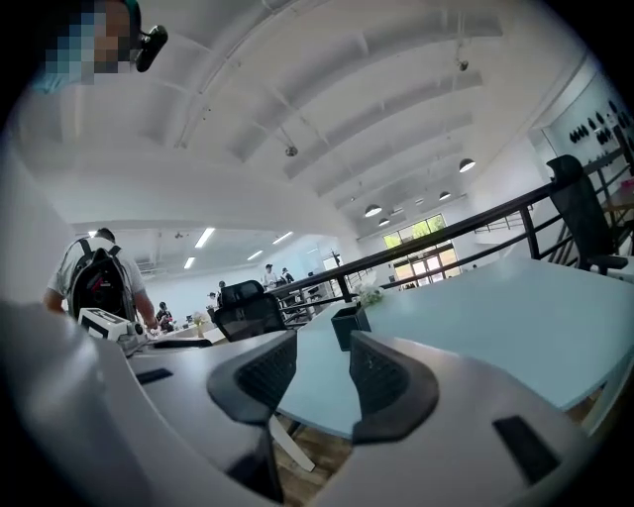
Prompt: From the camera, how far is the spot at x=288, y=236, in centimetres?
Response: about 574.9 centimetres

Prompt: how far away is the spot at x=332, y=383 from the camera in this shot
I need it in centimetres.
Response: about 32.2 centimetres

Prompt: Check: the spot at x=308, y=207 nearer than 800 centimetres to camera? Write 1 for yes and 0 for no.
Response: 1

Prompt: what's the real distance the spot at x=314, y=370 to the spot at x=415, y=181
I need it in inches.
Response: about 276.9 inches

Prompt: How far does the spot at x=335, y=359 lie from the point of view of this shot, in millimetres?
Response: about 430 millimetres

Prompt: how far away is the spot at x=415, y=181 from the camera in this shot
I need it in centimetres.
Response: about 513.6 centimetres

